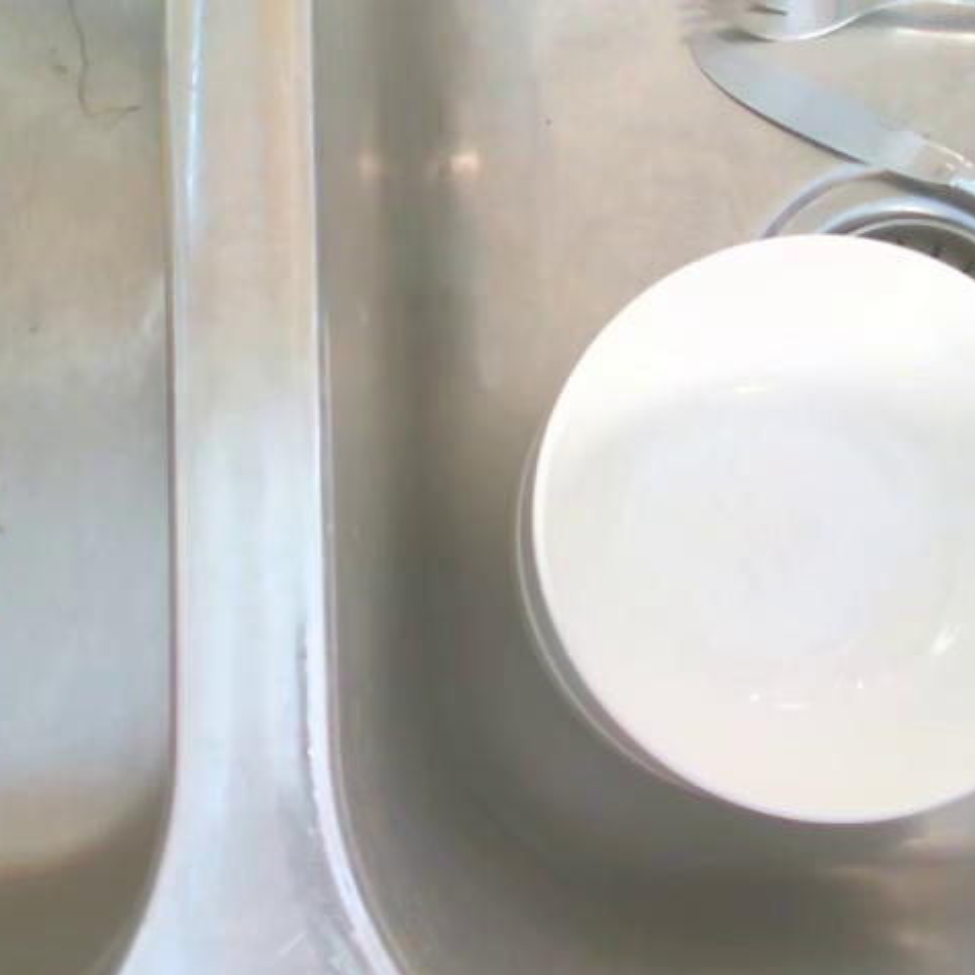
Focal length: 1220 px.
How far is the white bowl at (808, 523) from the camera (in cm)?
31.4
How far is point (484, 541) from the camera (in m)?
0.415
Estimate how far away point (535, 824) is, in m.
0.406
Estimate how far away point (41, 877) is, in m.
0.404
